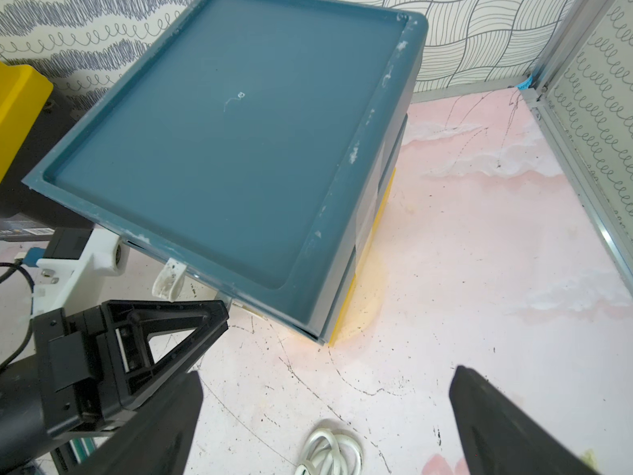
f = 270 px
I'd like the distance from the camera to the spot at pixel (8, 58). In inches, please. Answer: About 14.8in from the camera.
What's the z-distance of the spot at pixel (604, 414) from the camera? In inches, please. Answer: Looks like 10.5in.
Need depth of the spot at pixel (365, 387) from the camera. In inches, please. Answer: About 11.8in.
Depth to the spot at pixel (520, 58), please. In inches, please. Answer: Estimated at 17.3in.
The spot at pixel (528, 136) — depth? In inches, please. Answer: 15.6in, roughly.
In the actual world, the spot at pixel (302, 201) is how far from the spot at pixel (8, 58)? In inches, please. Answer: roughly 20.6in
